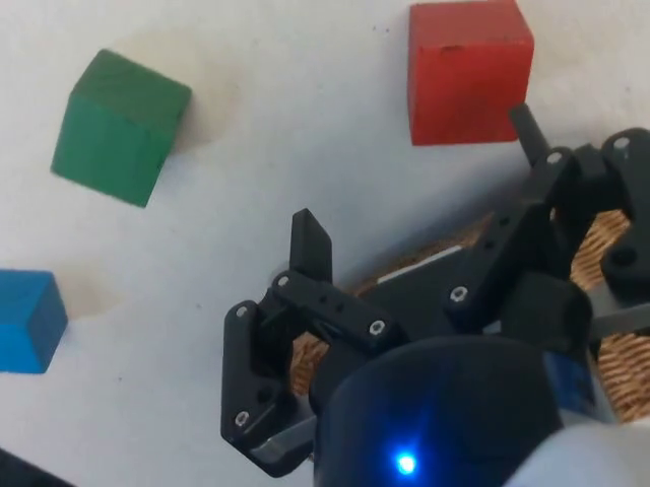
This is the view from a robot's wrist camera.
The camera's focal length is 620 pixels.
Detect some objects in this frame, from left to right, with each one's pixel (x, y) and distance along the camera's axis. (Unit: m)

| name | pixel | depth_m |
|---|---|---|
| blue cube | [34, 321] | 0.401 |
| green cube | [123, 117] | 0.289 |
| red cube | [470, 63] | 0.259 |
| brown wicker basket | [624, 360] | 0.419 |

